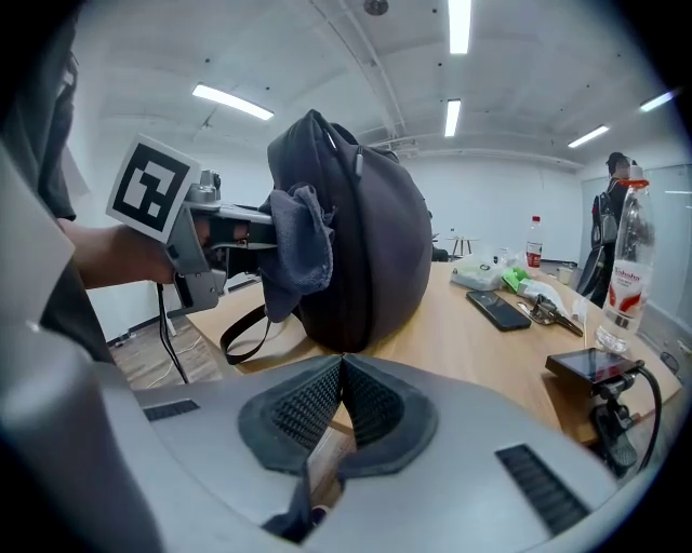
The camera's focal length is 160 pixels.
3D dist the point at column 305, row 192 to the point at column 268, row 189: 4.281m
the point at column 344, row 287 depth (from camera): 0.202m
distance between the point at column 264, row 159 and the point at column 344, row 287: 4.461m
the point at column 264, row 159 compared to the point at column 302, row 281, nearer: The point at column 302, row 281
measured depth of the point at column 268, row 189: 3.520m
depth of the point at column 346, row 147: 0.175m
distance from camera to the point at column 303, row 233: 0.154m
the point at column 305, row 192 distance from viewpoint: 0.151m
